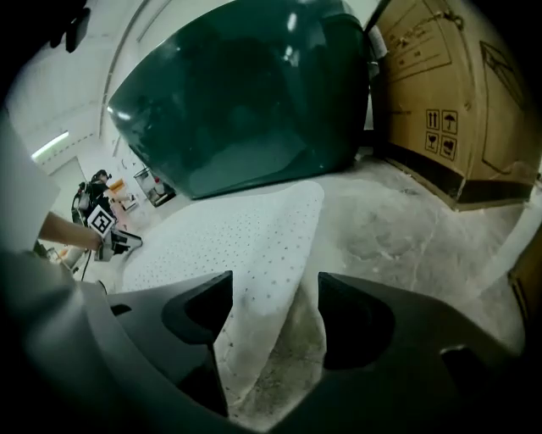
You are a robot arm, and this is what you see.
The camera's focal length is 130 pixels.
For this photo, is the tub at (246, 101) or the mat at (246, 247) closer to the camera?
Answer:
The mat.
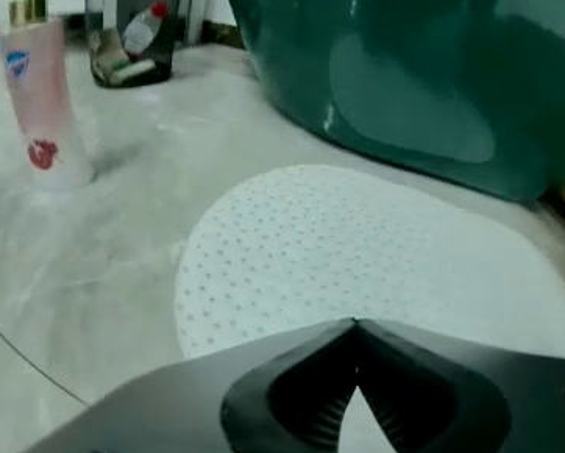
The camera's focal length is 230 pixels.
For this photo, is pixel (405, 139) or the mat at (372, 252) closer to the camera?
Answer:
The mat at (372, 252).
